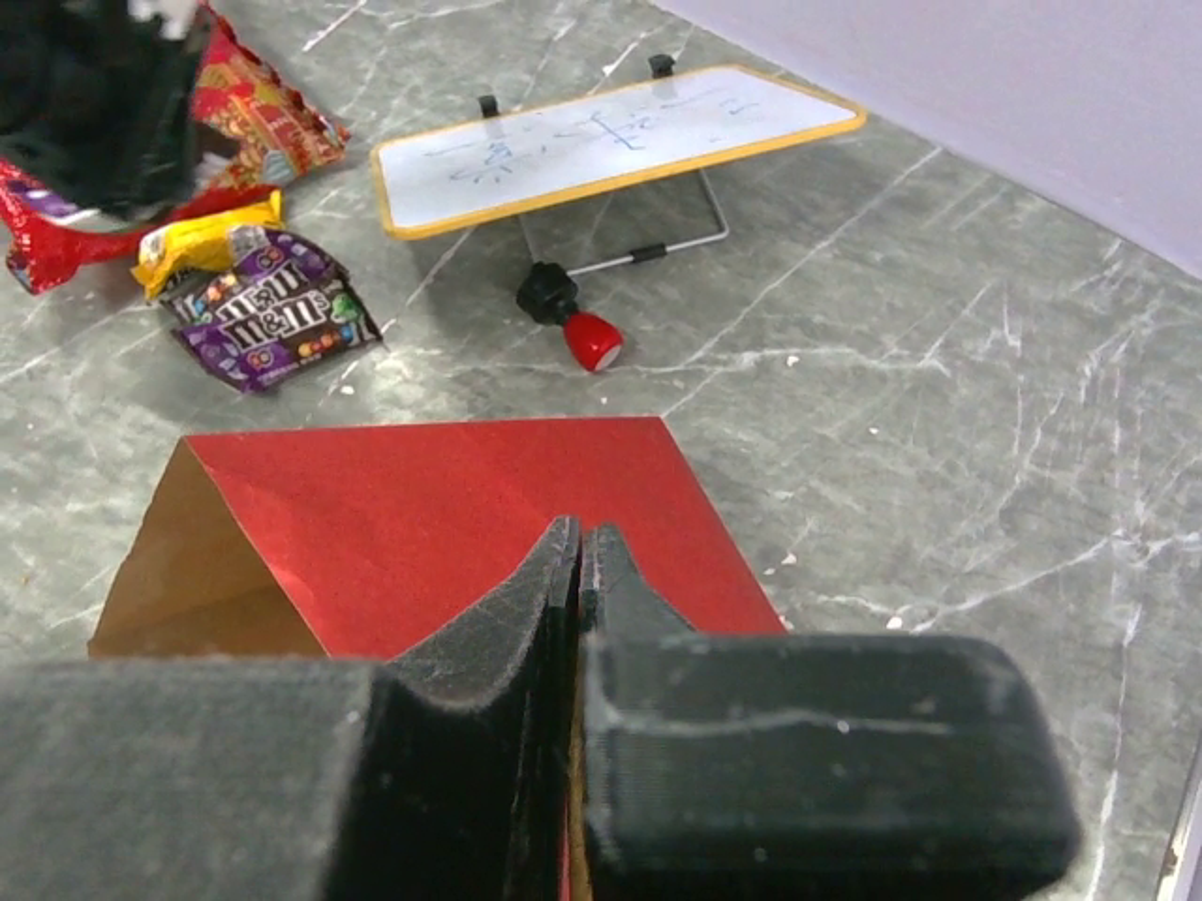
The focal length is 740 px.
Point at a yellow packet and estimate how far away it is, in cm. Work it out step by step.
Location: (194, 243)
Opposite edges: (132, 271), (280, 216)
Span in the image = √((280 − 132)² + (271 − 216)²) = 158 px
Real span ≈ 10.4 cm
Distance from the camera = focal length × real span / span in the image = 740 × 10.4 / 158 = 48.7 cm
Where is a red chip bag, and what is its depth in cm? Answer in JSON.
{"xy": [245, 98], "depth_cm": 52.6}
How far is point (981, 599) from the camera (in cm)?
48.2
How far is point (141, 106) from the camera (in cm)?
30.6
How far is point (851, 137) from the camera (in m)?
0.617
